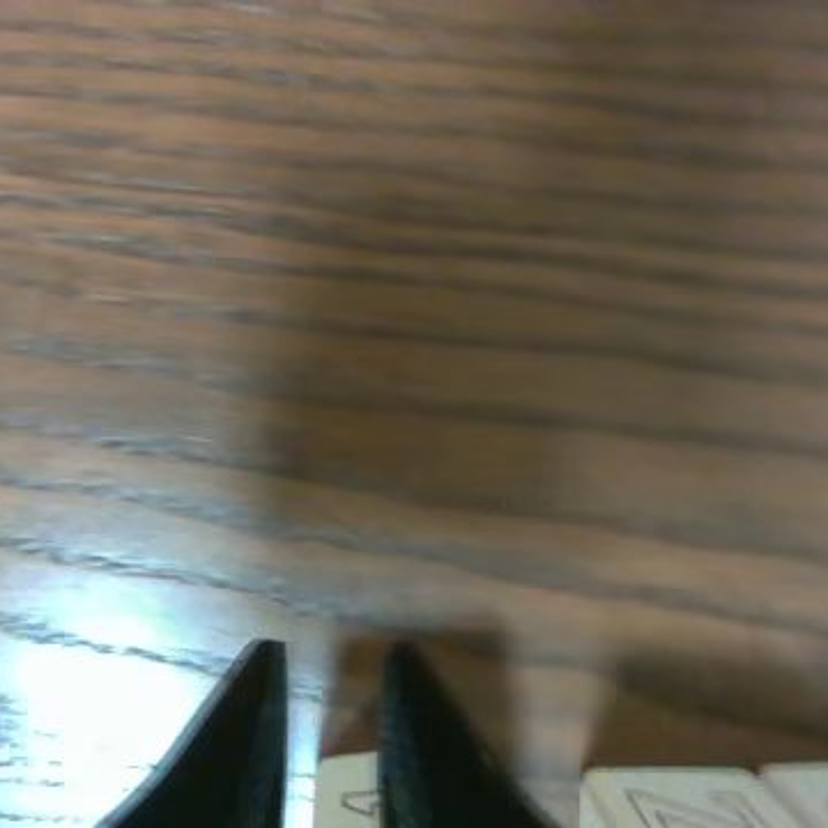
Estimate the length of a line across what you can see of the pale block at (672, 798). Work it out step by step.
True size ≈ 2.9 cm
Edge pixels: (592, 798), (773, 798)
Apparent size = 773 - 592 = 181 px
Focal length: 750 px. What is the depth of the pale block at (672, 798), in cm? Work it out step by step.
Depth = focal length × true size / apparent size = 750 × 2.9 / 181 = 12.0 cm
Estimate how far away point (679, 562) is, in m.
0.126
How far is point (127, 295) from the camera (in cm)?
12.3
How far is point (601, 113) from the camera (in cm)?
12.0
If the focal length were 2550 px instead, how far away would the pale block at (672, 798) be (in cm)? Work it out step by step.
Depth = focal length × true size / apparent size = 2550 × 2.9 / 181 = 40.9 cm
